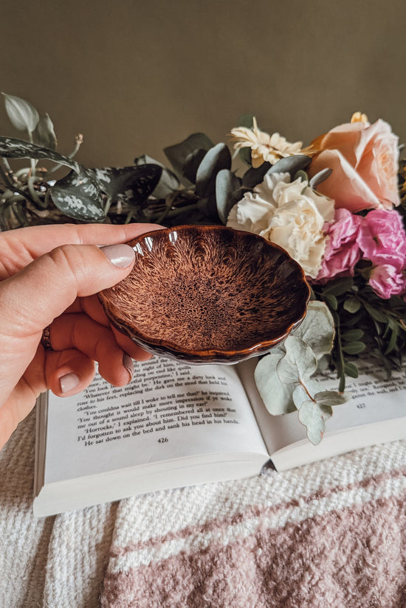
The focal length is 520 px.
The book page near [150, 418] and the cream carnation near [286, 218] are 15.2 centimetres apart.
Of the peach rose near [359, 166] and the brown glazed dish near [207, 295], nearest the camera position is the brown glazed dish.
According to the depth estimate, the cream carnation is 31.8 centimetres from the camera.
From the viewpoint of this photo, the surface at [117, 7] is 49.7 centimetres away.
